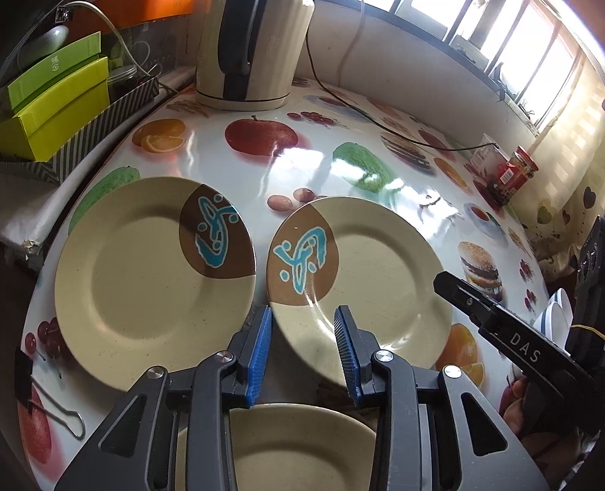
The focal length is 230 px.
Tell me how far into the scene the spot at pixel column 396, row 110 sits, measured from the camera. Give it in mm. 434 mm.
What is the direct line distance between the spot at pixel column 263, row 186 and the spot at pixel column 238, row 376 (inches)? 6.3 in.
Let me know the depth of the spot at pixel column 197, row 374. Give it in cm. 6.8 cm.
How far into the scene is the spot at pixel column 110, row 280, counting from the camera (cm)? 11.4 cm.
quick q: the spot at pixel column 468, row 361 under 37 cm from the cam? Yes.
